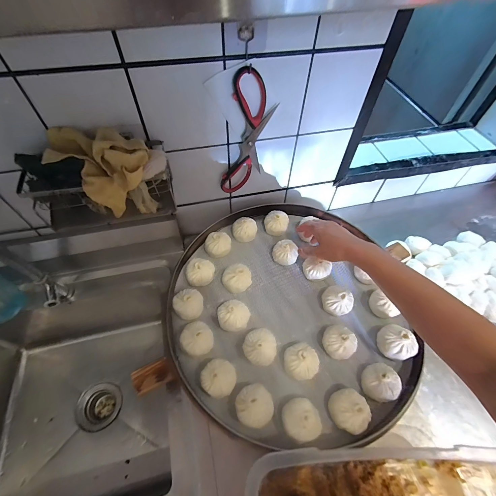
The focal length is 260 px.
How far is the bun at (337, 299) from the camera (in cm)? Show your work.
Edges: (321, 300), (354, 300)
Real size ≈ 6.7 cm
Apparent size = 354 − 321 = 33 px
Depth = focal length × real size / apparent size = 260 × 6.7 / 33 = 52.8 cm
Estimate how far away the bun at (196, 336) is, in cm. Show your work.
Edges: (196, 321), (196, 357)
Real size ≈ 6.6 cm
Apparent size = 357 − 321 = 36 px
Depth = focal length × real size / apparent size = 260 × 6.6 / 36 = 47.7 cm
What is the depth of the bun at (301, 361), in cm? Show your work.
Edges: (301, 342), (301, 380)
Real size ≈ 6.9 cm
Apparent size = 380 − 342 = 38 px
Depth = focal length × real size / apparent size = 260 × 6.9 / 38 = 47.2 cm
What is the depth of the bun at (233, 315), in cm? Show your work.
Edges: (216, 315), (250, 315)
Real size ≈ 6.6 cm
Apparent size = 250 − 216 = 34 px
Depth = focal length × real size / apparent size = 260 × 6.6 / 34 = 50.5 cm
